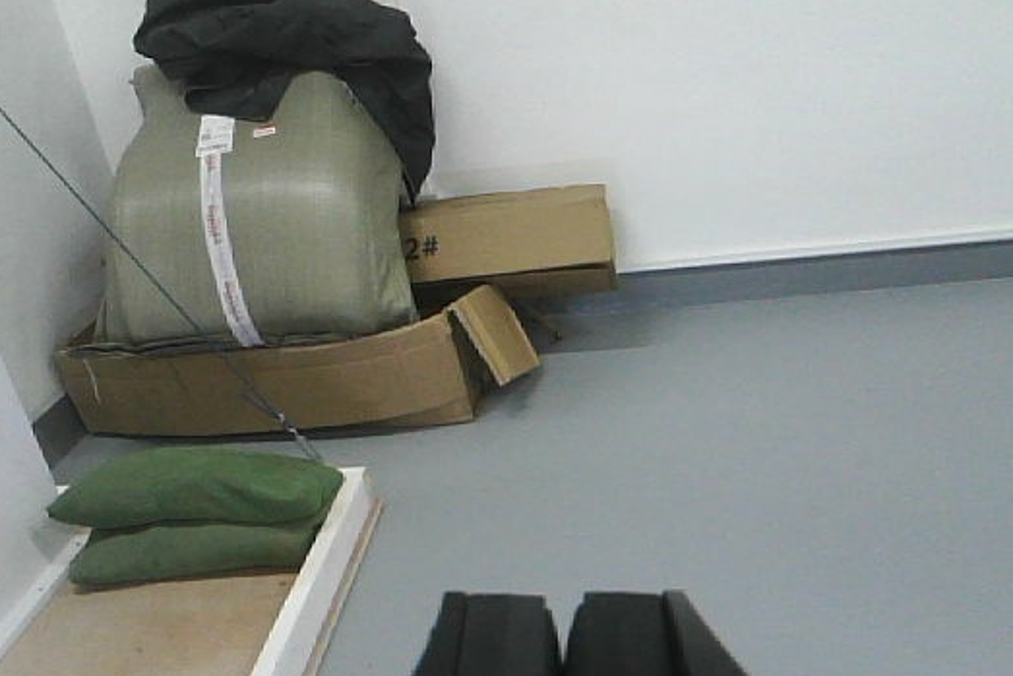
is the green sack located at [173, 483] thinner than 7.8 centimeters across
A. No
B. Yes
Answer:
A
